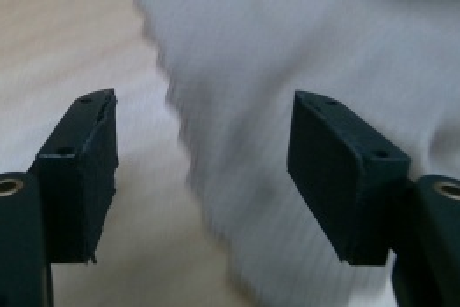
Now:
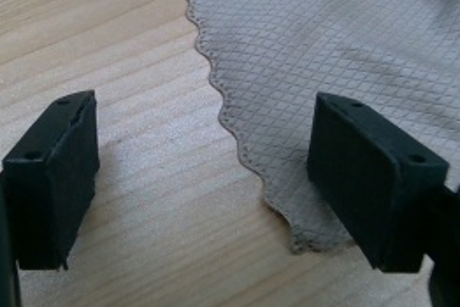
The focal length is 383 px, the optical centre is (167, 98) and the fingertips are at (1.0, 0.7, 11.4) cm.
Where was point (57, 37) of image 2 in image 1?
[22, 90]
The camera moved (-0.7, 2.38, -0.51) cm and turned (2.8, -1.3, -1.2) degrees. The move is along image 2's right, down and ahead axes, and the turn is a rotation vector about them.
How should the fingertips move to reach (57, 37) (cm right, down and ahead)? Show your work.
Same point in image 1: (22, 90)
Lens distortion: small
Corrected for the turn = (22, 90) rotated by (-2.8, 1.3, 1.2) degrees = (32, 106)
Parallax in y = 106 − 37 = 69 px
Pixels from centre = 106 − 98 = 8 px
Depth = (focal length × move down − pixels from centre × move ahead) / parallax = (383 × 2.38 − 8 × (-0.51)) / 69 = (911.54 − (-4.08)) / 69 = 915.62 / 69 = 13.3 cm
Right of the camera = (x − centre x) × depth / focal length = (57 − 167) × 13.3 / 383 = -3.8 cm
Down from the camera = (y − centre y) × depth / focal length = (37 − 98) × 13.3 / 383 = -2.1 cm
From the fingertips = (right, down, depth) − fingertips = (-3.8, -2.1, 13.3) − (1.0, 0.7, 11.4) = (-4.8, -2.8, 1.9) cm
Is that point where the fingertips would close? no
